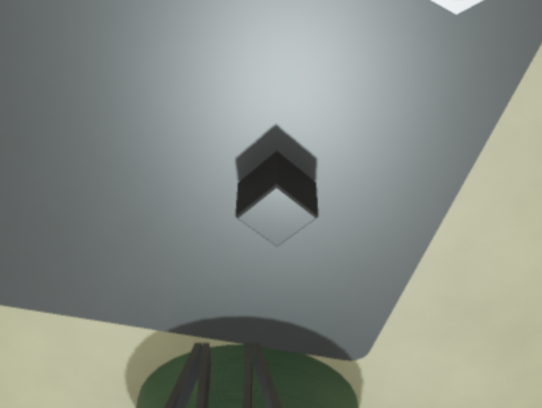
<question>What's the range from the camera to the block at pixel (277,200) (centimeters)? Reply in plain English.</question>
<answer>The block at pixel (277,200) has a depth from the camera of 21.6 centimeters.</answer>
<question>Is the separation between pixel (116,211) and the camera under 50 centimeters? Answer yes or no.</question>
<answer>Yes</answer>
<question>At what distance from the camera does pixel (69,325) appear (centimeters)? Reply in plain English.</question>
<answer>Pixel (69,325) sits 29.3 centimeters from the camera.</answer>
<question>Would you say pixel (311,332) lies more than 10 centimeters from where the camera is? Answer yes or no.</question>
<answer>Yes</answer>
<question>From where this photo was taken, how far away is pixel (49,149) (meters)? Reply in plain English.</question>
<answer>From the lens, pixel (49,149) is about 0.228 meters away.</answer>
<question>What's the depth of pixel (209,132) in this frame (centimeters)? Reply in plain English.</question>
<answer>Pixel (209,132) sits 22.3 centimeters from the camera.</answer>
